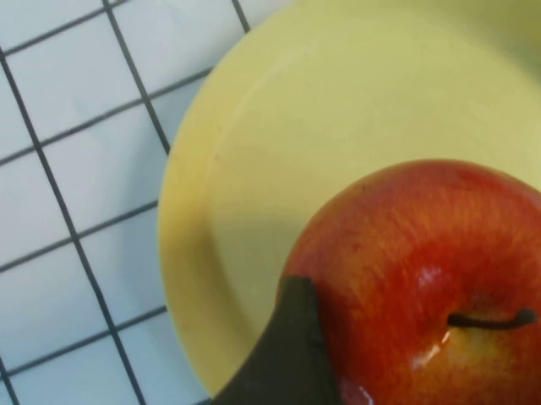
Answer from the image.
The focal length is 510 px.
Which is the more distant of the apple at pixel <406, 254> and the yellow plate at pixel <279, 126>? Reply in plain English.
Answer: In this photo, of the apple at pixel <406, 254> and the yellow plate at pixel <279, 126>, the more distant one is the yellow plate.
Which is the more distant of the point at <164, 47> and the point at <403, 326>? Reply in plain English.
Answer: In this photo, of the point at <164, 47> and the point at <403, 326>, the more distant one is the point at <164, 47>.
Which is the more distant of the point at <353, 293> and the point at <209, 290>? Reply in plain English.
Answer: In this photo, of the point at <353, 293> and the point at <209, 290>, the more distant one is the point at <209, 290>.
